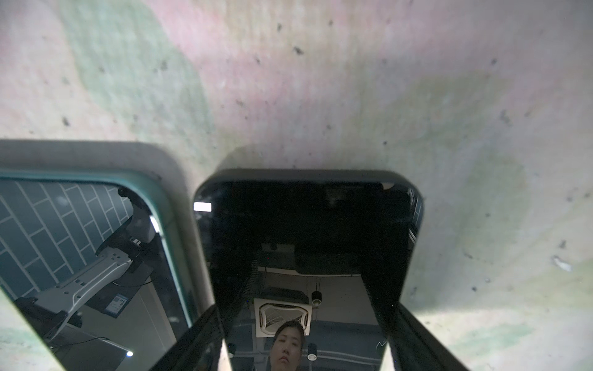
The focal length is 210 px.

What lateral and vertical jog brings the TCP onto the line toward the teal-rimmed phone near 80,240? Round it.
Move the gripper 7 centimetres left and 4 centimetres up.
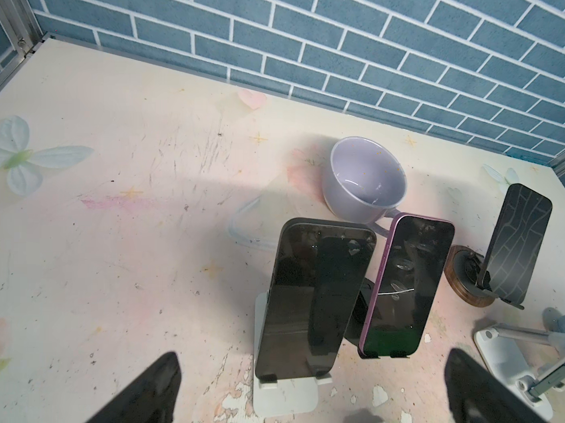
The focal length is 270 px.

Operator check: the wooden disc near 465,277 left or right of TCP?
Right, as far as I can tell.
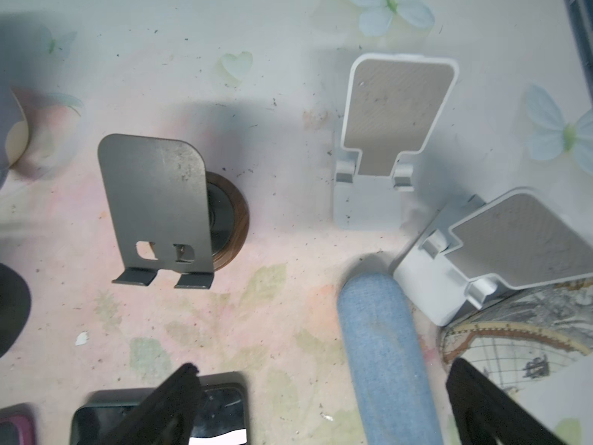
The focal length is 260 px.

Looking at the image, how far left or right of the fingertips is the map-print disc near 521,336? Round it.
17 centimetres right or so.
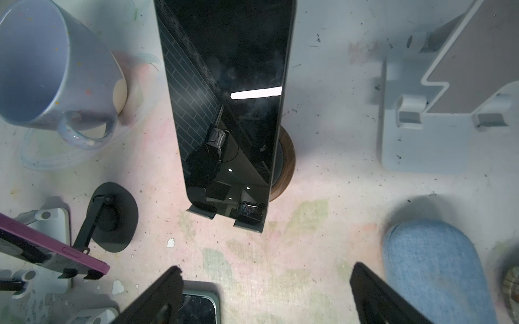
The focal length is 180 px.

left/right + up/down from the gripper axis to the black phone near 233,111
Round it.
Translate 2 centimetres left and 7 centimetres up.
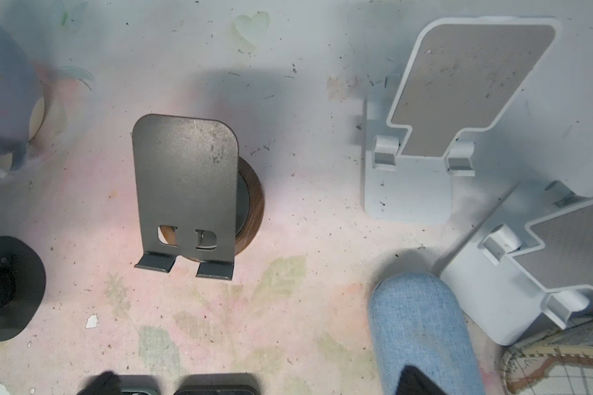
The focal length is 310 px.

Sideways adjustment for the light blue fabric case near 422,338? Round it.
From here, 12 centimetres right.
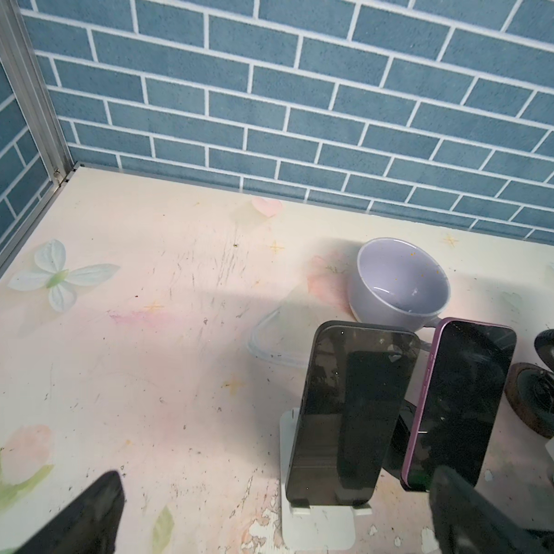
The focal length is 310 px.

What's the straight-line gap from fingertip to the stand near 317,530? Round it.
The stand near 317,530 is 23 centimetres away.
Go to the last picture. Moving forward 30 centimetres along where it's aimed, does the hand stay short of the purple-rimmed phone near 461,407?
No.
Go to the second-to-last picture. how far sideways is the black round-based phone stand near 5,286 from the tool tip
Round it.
22 centimetres left to line up with the black round-based phone stand near 5,286.
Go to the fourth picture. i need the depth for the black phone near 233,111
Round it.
That's 11 centimetres.
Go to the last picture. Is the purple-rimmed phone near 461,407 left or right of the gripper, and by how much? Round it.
Estimate: 17 centimetres right.
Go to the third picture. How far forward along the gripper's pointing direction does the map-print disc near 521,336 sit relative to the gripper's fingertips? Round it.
Roughly 9 centimetres ahead of the tips.
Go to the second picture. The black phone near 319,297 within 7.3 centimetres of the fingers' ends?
No.
